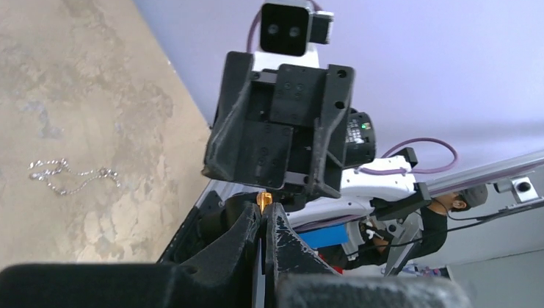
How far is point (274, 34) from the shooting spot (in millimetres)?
266

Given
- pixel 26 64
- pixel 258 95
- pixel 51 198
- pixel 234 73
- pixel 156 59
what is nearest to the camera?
pixel 234 73

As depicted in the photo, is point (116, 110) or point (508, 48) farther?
point (508, 48)

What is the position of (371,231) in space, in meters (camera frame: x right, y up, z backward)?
(0.451, -0.350, -1.412)

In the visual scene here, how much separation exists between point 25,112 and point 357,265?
1.43m

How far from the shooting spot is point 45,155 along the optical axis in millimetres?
412

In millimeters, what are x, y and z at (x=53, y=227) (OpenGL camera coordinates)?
(-267, -90, -392)

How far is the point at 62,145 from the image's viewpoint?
1.431 ft

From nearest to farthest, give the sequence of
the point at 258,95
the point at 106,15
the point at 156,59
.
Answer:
the point at 258,95 < the point at 106,15 < the point at 156,59

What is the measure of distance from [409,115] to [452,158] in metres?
0.17

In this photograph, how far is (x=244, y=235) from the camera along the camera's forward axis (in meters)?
0.10

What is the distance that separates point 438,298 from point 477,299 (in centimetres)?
325.2

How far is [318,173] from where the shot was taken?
0.17m

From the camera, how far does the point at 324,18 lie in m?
0.26

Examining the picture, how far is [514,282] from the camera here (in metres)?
2.48

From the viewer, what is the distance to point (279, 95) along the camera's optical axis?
250 mm

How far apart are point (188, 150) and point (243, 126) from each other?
1.561ft

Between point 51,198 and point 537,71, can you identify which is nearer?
point 51,198

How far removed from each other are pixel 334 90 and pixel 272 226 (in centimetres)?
14.6

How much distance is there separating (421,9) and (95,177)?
65.1cm

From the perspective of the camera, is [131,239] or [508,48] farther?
[508,48]

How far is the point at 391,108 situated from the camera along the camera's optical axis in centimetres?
71.9

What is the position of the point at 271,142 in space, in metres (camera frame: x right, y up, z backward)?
(0.000, 0.008, -0.242)
